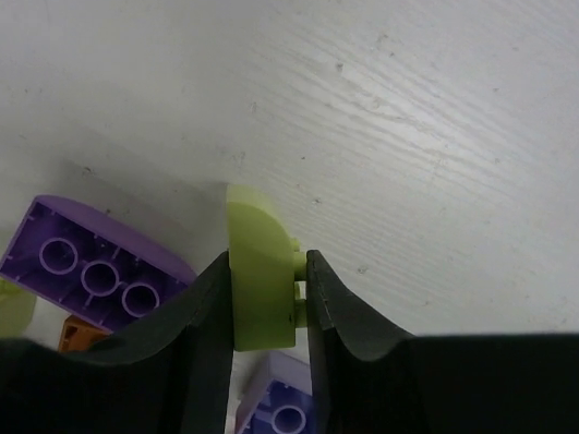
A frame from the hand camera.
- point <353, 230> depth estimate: 0.178 metres
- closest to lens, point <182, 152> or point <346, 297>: point <346, 297>
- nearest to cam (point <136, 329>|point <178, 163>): point <136, 329>
